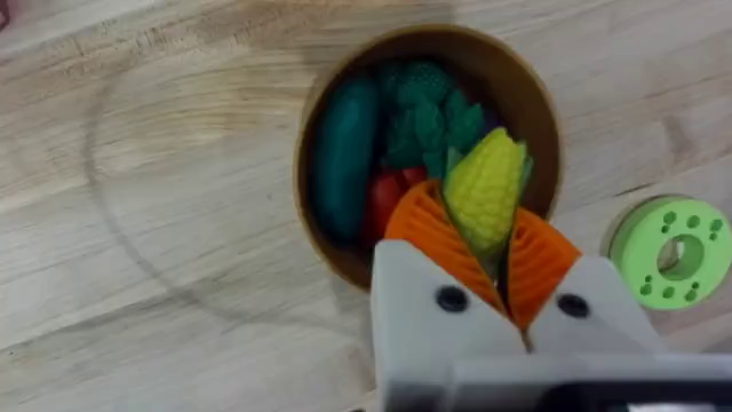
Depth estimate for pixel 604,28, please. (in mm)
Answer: Roughly 312 mm from the viewpoint.
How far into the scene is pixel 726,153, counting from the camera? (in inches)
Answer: The camera is 13.0 in from pixel 726,153.
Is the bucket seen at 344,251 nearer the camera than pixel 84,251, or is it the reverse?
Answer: It's the bucket seen at 344,251.
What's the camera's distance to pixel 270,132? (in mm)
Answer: I'd estimate 303 mm.
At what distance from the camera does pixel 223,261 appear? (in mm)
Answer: I'd estimate 311 mm.
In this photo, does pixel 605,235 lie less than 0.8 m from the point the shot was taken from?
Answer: Yes.
